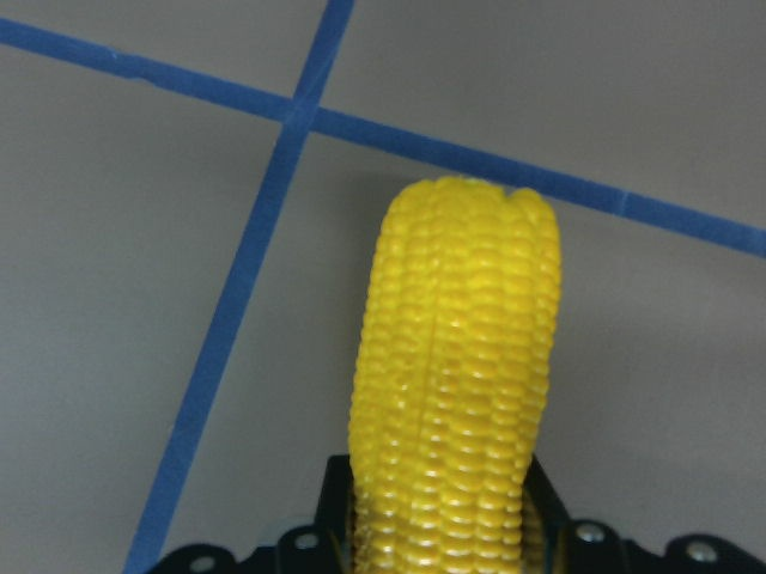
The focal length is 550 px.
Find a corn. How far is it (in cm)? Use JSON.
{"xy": [450, 382], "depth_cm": 13.2}
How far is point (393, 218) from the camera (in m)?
0.15
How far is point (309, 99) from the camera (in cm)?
20.2
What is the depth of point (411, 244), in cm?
14.2
